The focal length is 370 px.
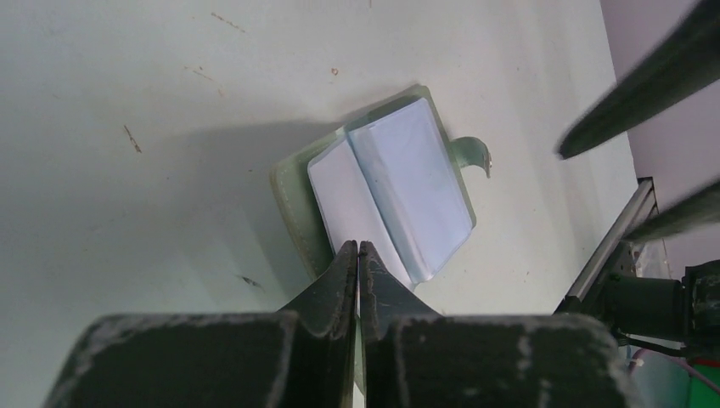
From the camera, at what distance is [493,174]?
290 mm

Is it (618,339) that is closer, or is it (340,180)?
(340,180)

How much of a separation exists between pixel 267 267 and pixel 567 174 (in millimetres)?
349

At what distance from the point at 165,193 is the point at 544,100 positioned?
35.7 cm

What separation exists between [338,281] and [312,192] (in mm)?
47

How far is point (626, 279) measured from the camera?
0.400 meters

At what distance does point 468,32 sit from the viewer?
283 mm

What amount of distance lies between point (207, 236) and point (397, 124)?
114mm

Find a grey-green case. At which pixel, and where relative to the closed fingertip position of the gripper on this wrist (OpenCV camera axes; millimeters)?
(293, 200), offset (-23, -20, -16)

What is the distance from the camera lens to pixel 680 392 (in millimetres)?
610

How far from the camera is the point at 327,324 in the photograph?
0.228ft

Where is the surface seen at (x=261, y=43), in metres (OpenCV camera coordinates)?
(-0.047, -0.075, 0.168)

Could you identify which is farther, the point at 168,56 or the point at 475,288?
the point at 475,288

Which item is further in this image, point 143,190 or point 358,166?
point 358,166

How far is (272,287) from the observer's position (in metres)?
0.162

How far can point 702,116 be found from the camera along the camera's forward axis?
54.0 cm

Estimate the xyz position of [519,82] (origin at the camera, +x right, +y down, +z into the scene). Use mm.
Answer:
(143, -112, 331)

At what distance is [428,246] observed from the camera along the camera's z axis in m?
0.211
